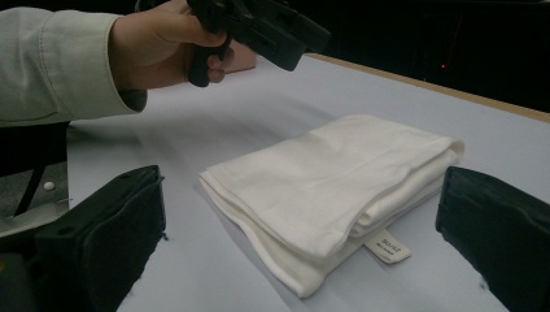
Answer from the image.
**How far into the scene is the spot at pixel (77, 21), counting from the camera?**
I'd say 0.263 meters.

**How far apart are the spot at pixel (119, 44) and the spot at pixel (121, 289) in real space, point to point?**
roughly 0.269 meters

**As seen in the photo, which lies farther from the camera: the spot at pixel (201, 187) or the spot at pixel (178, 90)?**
The more distant is the spot at pixel (178, 90).

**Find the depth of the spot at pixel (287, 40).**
0.205 meters.

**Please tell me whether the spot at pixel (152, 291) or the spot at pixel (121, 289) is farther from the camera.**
The spot at pixel (152, 291) is further.

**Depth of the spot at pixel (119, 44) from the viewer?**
I'd say 0.267 meters.

